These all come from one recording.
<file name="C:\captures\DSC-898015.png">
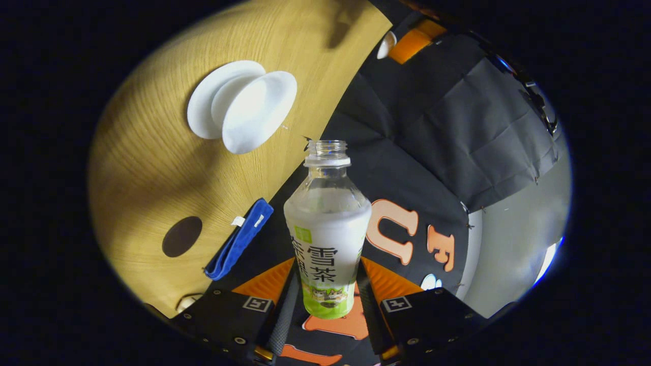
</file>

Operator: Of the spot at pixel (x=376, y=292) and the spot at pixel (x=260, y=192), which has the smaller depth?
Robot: That's the spot at pixel (x=376, y=292).
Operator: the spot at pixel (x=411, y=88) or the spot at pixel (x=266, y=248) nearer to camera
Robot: The spot at pixel (x=266, y=248) is closer.
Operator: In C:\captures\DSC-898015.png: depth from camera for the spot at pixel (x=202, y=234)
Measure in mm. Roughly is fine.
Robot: The camera is 279 millimetres from the spot at pixel (x=202, y=234).
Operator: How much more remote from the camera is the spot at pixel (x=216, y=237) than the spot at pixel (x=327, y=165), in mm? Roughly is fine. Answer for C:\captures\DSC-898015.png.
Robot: The spot at pixel (x=216, y=237) is farther by 270 millimetres.
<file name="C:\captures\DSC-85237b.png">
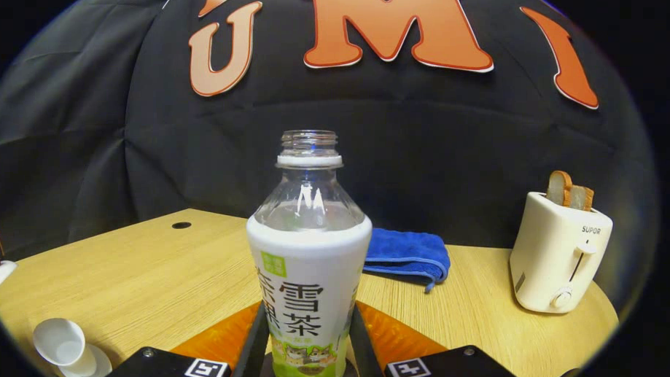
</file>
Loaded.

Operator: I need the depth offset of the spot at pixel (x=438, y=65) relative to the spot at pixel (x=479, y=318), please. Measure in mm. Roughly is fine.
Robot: The gap is 106 millimetres.
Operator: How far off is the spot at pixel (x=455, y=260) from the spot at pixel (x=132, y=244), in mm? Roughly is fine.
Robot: I get 622 millimetres.
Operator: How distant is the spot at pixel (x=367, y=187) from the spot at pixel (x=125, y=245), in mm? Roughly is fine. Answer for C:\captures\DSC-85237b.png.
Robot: About 516 millimetres.
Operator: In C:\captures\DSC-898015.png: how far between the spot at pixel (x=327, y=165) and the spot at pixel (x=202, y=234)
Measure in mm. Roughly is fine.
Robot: Roughly 369 millimetres.
